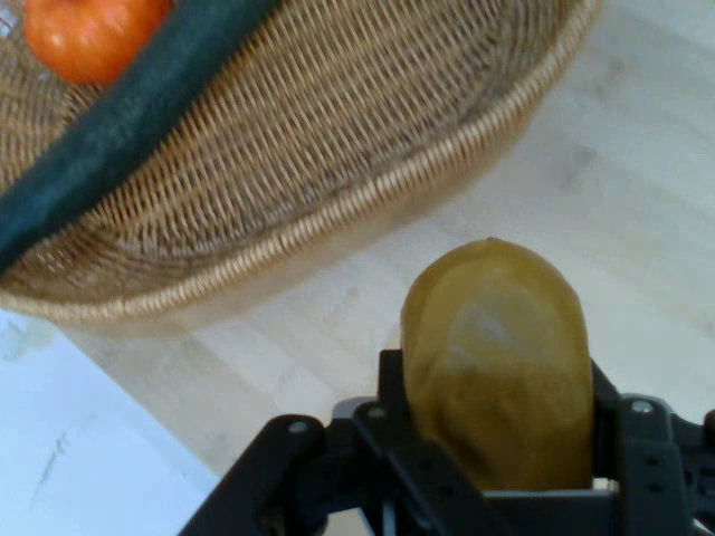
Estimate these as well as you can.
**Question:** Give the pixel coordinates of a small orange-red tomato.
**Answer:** <84, 35>

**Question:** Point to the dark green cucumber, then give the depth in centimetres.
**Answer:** <123, 122>, 31 centimetres

